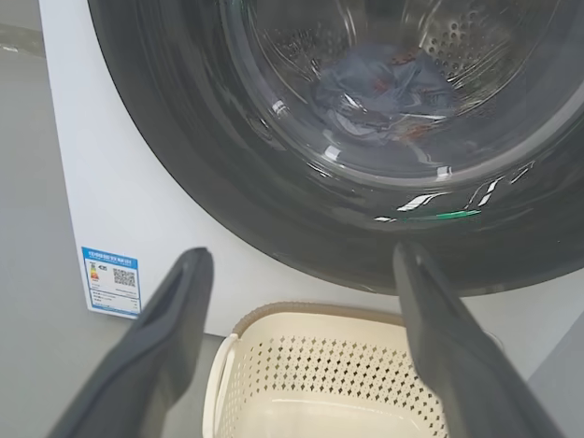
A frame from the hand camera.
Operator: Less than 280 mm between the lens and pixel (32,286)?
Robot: Nope
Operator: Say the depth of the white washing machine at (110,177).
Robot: ~456 mm
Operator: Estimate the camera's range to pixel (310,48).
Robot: ~434 mm
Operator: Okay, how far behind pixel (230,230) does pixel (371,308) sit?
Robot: ~78 mm
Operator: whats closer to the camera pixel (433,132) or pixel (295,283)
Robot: Pixel (433,132)
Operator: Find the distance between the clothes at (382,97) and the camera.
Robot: ~456 mm
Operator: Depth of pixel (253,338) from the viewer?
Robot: ~491 mm
